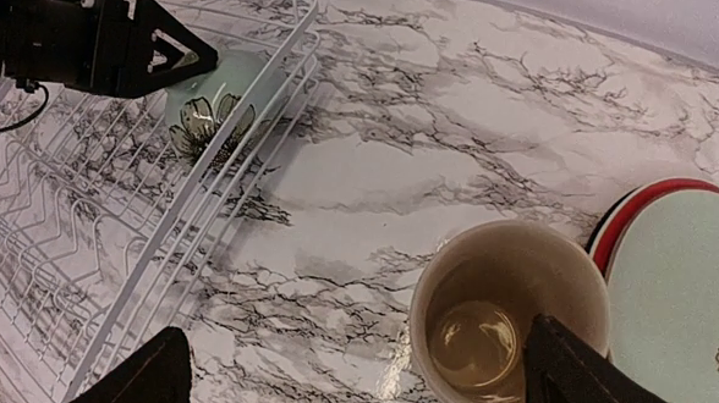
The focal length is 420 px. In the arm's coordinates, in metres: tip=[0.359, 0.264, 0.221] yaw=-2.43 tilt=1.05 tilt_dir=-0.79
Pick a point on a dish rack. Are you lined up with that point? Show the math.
Dish rack: pixel (95, 233)
Going straight down, the gripper lands at: (389, 376)
Gap right in the image ≈ -0.282 m
Gap up in the image ≈ 0.118 m
Image right, in the arm's axes = (cos(yaw), sin(yaw)) = (cos(-2.43), sin(-2.43)) = (-0.757, -0.653)
Image up, in the arm's axes = (-sin(yaw), cos(yaw)) = (0.653, -0.757)
Move = gap right * image right + gap up * image up = -0.282 * (-0.757, -0.653) + 0.118 * (0.653, -0.757) = (0.291, 0.095) m
New position = tip + move = (0.359, 0.264) + (0.291, 0.095) = (0.650, 0.359) m
Length of the move = sqrt(0.291^2 + 0.095^2) = 0.306 m
Lined up (within 0.02 m)? 0.306 >= 0.02, so no
